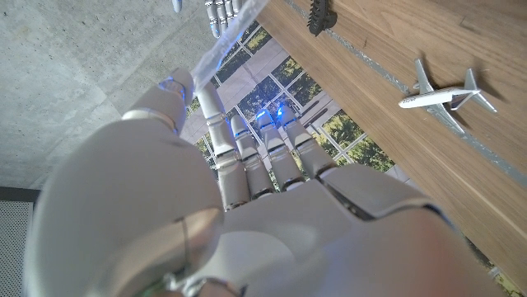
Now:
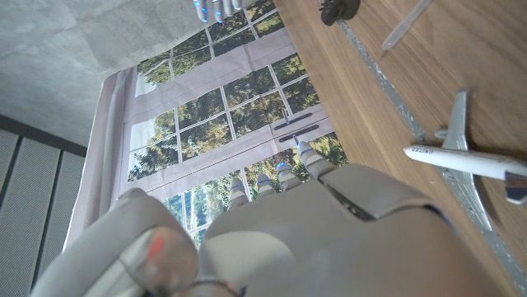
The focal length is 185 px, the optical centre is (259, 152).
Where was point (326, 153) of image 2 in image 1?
[340, 128]
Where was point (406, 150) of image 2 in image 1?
[400, 104]
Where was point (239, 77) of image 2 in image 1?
[248, 93]
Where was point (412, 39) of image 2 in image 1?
[380, 33]
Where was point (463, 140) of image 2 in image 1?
[429, 86]
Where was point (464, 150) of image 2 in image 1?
[432, 91]
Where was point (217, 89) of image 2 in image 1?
[233, 108]
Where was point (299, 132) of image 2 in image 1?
[313, 119]
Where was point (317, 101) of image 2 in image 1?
[319, 89]
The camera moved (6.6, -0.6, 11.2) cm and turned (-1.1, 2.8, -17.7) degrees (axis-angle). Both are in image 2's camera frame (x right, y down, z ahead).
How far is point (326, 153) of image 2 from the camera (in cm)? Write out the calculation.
Match in image 1: (340, 128)
Lens distortion: small
Without the rotation = (340, 128) rotated by (1.1, -2.8, 17.7) degrees = (334, 149)
Disparity in x = 334 - 326 = 8 px, too small to triangulate
Depth by eye ≈ 51.9 cm
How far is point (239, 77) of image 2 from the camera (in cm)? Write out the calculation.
Match in image 1: (248, 93)
Lens distortion: small, but non-square pixels can throw off triangulation
Depth by eye ≈ 70.4 cm
